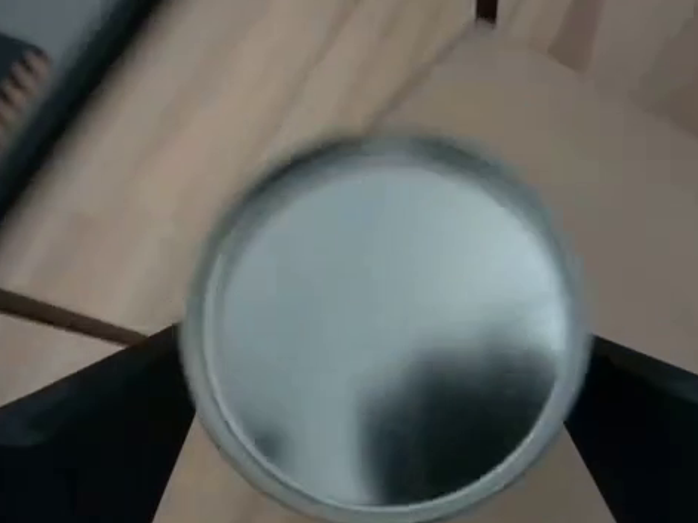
Operator: Which object has the greater depth, the spot at (111, 45) or the spot at (337, 338)?
Robot: the spot at (111, 45)
Operator: Which object has the greater depth, the spot at (640, 277) or the spot at (492, 234)?
Robot: the spot at (640, 277)
Operator: Which object has the greater depth, the spot at (341, 458) or the spot at (672, 76)?
Robot: the spot at (672, 76)
Operator: How far away from the viewer does the spot at (100, 91) sit? No need to be exact.
Robot: 31 cm
Operator: How much is the distance from the spot at (640, 277) to the spot at (341, 458)? No need to be exact.
Robot: 14 cm
Operator: I'd like to know the distance between the spot at (100, 91) and the spot at (337, 338). No need to be exact.
Robot: 31 cm
Operator: The spot at (492, 234) from the spot at (672, 76), distance? No need to be exact.
Robot: 22 cm
